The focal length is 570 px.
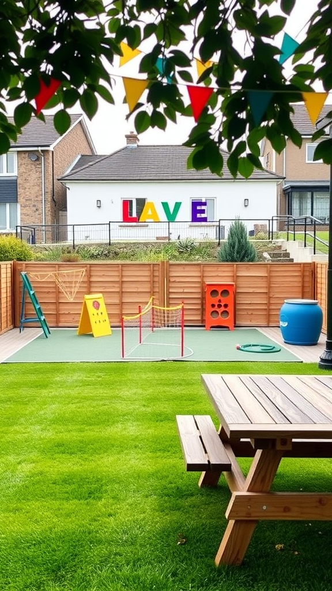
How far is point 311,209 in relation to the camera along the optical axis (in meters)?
30.3

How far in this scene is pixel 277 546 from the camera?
328 centimetres

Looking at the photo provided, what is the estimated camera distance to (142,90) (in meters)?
3.45

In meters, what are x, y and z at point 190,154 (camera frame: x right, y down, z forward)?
(0.13, -0.74, 2.99)

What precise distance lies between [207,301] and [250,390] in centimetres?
1223

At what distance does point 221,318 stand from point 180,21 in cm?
1274

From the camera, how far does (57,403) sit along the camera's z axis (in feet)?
22.9

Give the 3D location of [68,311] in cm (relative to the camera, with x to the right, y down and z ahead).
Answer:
(-280, 47, 1645)

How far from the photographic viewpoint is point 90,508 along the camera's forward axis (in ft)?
12.5

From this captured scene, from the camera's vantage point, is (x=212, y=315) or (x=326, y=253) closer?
(x=212, y=315)

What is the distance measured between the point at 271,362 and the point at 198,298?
6.28m

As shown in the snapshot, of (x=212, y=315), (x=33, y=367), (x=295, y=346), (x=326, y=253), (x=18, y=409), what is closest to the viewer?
(x=18, y=409)

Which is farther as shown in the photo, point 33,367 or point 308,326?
point 308,326

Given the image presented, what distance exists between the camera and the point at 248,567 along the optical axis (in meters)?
3.04

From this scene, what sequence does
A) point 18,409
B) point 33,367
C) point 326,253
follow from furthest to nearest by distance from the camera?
1. point 326,253
2. point 33,367
3. point 18,409

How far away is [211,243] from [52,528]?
18.9 meters

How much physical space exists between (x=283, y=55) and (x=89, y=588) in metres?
3.12

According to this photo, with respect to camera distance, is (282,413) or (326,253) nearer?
(282,413)

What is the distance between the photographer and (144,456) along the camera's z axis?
488 cm

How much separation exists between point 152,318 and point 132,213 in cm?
1162

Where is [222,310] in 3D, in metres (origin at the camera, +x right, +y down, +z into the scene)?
(1.58, 0.42, 15.87)

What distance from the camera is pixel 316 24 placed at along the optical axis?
3.09 metres

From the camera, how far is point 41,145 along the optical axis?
25953 millimetres
